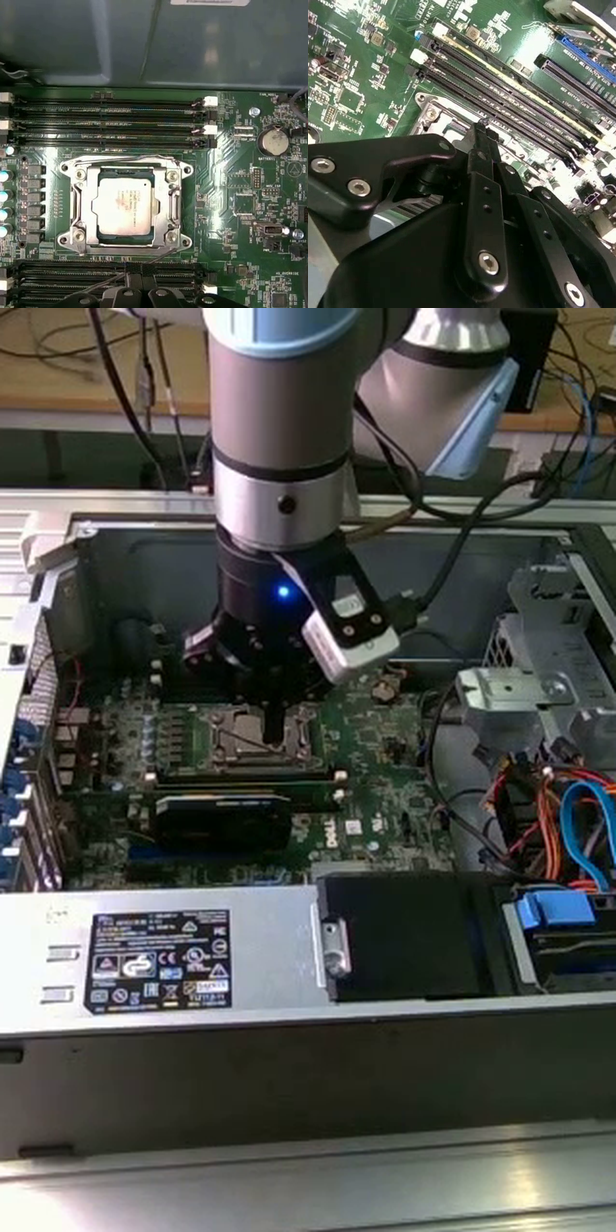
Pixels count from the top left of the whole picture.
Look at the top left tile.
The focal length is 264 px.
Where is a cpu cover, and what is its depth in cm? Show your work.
Location: (82, 202)
Edge pixels: (70, 204), (180, 205)
Size in pixels = √((180 - 70)² + (205 - 204)²) = 110 px
Physical size ≈ 8.3 cm
Distance = focal length × physical size / size in pixels = 264 × 8.3 / 110 = 19.9 cm
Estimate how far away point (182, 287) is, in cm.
19.7
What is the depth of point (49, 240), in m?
0.202
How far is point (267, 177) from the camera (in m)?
0.204
